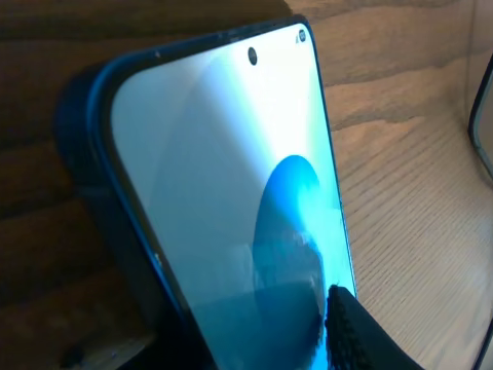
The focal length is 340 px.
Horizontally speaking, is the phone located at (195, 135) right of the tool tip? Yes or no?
no

